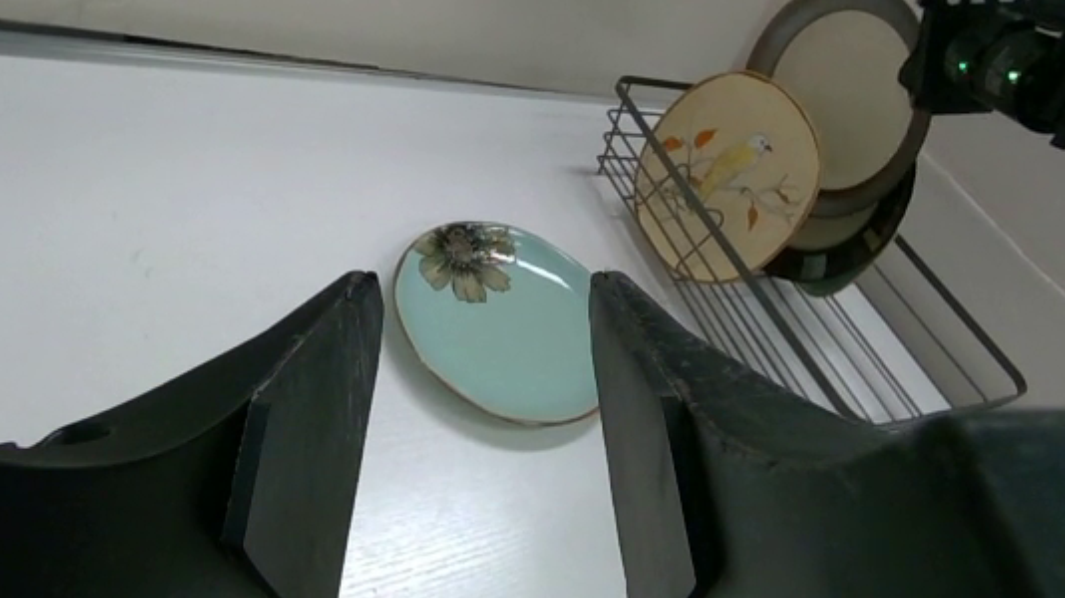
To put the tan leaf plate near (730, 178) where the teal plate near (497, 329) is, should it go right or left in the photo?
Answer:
Left.
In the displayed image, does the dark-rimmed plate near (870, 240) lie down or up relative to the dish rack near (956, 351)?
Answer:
Up.
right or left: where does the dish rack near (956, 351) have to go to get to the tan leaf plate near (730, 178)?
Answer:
Left.
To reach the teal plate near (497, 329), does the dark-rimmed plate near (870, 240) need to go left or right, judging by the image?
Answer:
Left.
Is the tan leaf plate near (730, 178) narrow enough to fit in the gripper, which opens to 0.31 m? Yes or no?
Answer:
Yes.
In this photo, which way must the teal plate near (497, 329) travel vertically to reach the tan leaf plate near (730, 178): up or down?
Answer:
Up.
